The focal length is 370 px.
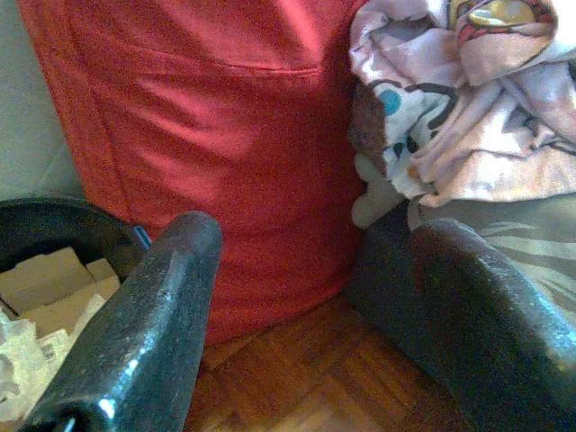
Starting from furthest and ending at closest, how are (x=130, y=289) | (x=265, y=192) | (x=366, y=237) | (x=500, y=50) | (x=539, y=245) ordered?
(x=366, y=237) → (x=265, y=192) → (x=539, y=245) → (x=500, y=50) → (x=130, y=289)

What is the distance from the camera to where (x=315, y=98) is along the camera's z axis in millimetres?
382

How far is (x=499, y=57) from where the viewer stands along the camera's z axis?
282 mm

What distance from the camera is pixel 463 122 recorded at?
33.4 centimetres

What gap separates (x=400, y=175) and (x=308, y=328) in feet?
1.277

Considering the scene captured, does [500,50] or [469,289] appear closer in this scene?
[469,289]

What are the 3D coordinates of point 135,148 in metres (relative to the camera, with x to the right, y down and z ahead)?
(-0.145, -0.065, 0.344)

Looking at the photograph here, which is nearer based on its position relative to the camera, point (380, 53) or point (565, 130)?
point (565, 130)

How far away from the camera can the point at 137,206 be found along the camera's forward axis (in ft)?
1.270

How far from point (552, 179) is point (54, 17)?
16.42 inches

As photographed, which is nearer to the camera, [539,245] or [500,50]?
[500,50]

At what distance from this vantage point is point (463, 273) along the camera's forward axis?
7.4 centimetres

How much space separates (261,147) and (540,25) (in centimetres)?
26.7

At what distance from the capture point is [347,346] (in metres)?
0.642

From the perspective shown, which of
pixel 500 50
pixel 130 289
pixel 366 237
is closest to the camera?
pixel 130 289

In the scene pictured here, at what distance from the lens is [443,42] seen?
330mm

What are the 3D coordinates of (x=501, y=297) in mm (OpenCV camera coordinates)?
(38, 14, 63)

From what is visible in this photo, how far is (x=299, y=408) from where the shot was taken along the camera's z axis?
0.571 meters

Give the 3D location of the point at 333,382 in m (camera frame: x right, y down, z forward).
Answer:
(0.076, 0.276, 0.598)

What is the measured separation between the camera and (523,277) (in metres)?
0.067

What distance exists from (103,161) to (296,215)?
0.252 metres

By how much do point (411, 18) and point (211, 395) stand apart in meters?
0.586

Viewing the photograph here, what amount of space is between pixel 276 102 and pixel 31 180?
0.308 m
